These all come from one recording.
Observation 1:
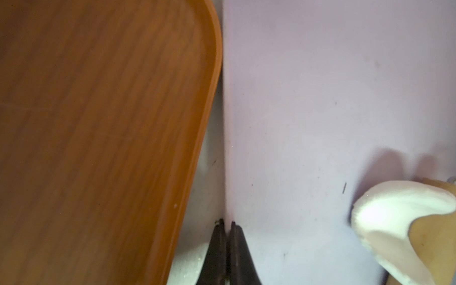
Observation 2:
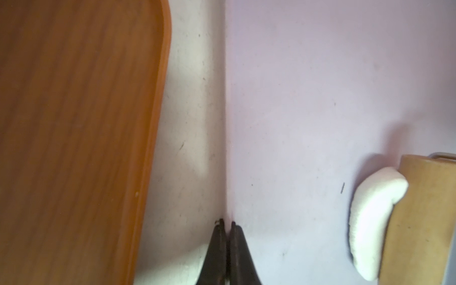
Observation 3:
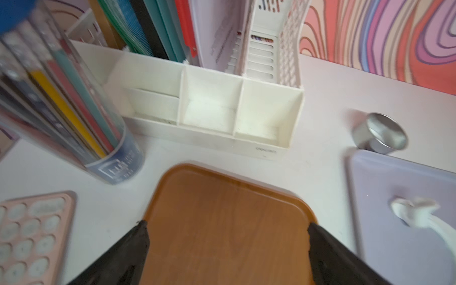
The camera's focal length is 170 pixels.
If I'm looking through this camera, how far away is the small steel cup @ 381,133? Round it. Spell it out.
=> twenty-nine centimetres
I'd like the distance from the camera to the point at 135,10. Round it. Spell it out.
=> nineteen centimetres
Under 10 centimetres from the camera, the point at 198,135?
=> no
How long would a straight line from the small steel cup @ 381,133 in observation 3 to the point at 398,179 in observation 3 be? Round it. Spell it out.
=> eight centimetres
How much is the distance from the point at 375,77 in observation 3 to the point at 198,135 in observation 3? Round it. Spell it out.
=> forty-six centimetres
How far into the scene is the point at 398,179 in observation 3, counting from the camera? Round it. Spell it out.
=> twenty-nine centimetres
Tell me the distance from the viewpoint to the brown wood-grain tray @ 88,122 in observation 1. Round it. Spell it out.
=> seven centimetres
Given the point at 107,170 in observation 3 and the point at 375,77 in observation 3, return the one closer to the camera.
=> the point at 107,170 in observation 3
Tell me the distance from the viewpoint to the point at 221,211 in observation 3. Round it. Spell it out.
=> twenty-three centimetres
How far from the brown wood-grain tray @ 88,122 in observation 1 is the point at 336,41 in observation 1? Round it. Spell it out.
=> fourteen centimetres
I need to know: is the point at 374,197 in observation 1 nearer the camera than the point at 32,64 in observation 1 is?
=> no
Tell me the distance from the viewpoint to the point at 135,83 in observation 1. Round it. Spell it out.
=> eight centimetres
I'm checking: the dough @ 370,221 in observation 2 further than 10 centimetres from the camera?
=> yes
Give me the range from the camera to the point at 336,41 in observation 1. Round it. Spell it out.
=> eleven centimetres
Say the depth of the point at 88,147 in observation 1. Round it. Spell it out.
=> seven centimetres
